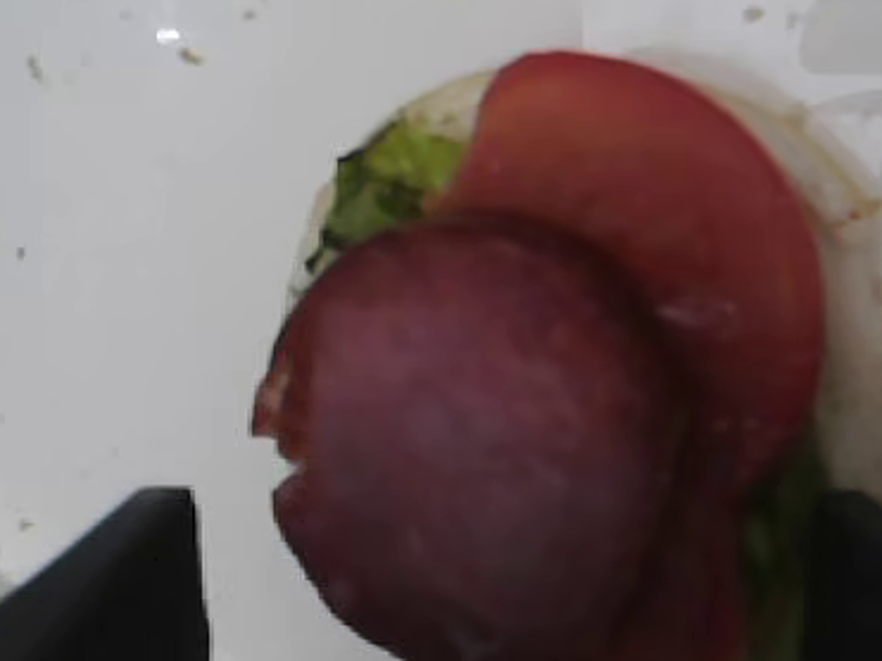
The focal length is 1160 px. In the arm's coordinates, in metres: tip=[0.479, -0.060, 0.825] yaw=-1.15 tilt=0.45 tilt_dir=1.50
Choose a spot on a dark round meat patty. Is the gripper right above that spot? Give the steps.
Dark round meat patty: pixel (479, 450)
Spot straight below the gripper: (542, 539)
Error right in the image ~ -0.008 m
Error up in the image ~ 0.010 m
Image right, in the arm's axes = (cos(yaw), sin(yaw)) = (cos(-1.15), sin(-1.15)) = (0.408, -0.913)
Image up, in the arm's axes = (-sin(yaw), cos(yaw)) = (0.913, 0.408)
Move = error right * image right + error up * image up = -0.008 * (0.408, -0.913) + 0.010 * (0.913, 0.408) = (0.006, 0.011) m
New position = tip + move = (0.479, -0.060) + (0.006, 0.011) = (0.485, -0.049) m
Distance to move = sqrt(0.006**2 + 0.011**2) = 0.013 m
Lined up (within 0.02 m)? 0.013 < 0.02, so yes
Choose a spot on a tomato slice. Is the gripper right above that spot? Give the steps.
Tomato slice: pixel (690, 200)
Spot straight below the gripper: (542, 539)
Error right in the image ~ 0.013 m
Error up in the image ~ 0.038 m
Image right, in the arm's axes = (cos(yaw), sin(yaw)) = (cos(-1.15), sin(-1.15)) = (0.408, -0.913)
Image up, in the arm's axes = (-sin(yaw), cos(yaw)) = (0.913, 0.408)
Move = error right * image right + error up * image up = 0.013 * (0.408, -0.913) + 0.038 * (0.913, 0.408) = (0.040, 0.004) m
New position = tip + move = (0.479, -0.060) + (0.040, 0.004) = (0.519, -0.056) m
Distance to move = sqrt(0.040**2 + 0.004**2) = 0.040 m
Lined up (within 0.02 m)? 0.040 >= 0.02, so no
